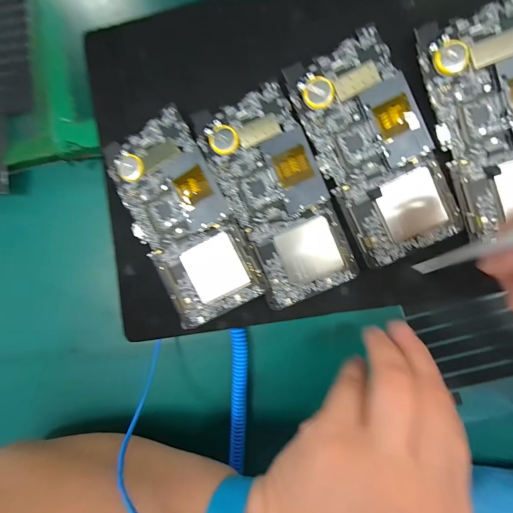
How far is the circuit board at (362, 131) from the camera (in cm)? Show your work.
Edge pixels: (338, 44), (428, 247)
Actual size: about 15.7 cm
Apparent size = sqrt((428 - 338)^2 + (247 - 44)^2) = 222 px
Focal length: about 270 px
Distance from the camera = focal length * actual size / apparent size = 270 * 15.7 / 222 = 19.1 cm
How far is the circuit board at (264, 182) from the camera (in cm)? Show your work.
Edge pixels: (236, 103), (319, 293)
Actual size: about 15.4 cm
Apparent size = sqrt((319 - 236)^2 + (293 - 103)^2) = 207 px
Distance from the camera = focal length * actual size / apparent size = 270 * 15.4 / 207 = 20.1 cm
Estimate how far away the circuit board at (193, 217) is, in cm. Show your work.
Edge pixels: (137, 133), (228, 312)
Actual size: about 15.0 cm
Apparent size = sqrt((228 - 137)^2 + (312 - 133)^2) = 201 px
Distance from the camera = focal length * actual size / apparent size = 270 * 15.0 / 201 = 20.1 cm
